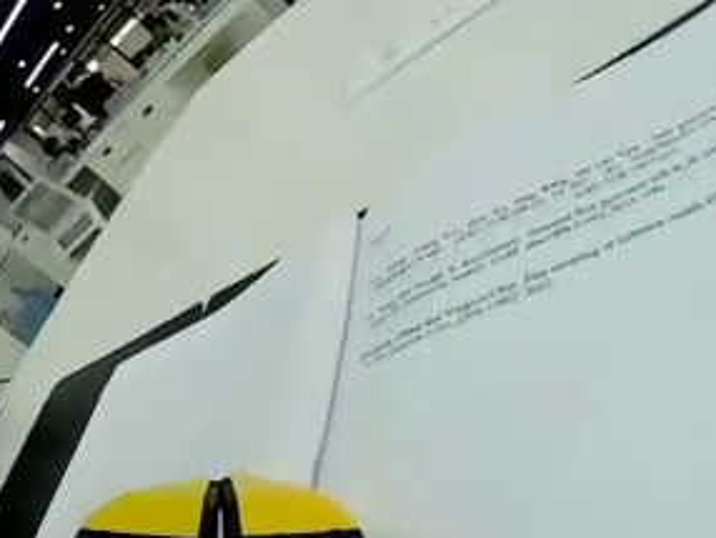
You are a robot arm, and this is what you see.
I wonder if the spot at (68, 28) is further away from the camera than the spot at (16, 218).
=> Yes
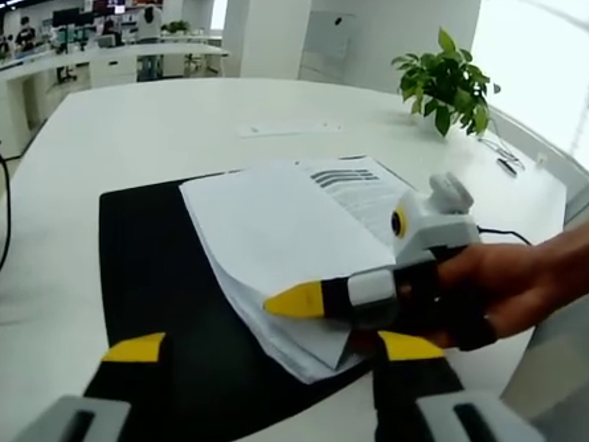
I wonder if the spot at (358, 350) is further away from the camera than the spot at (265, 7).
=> No
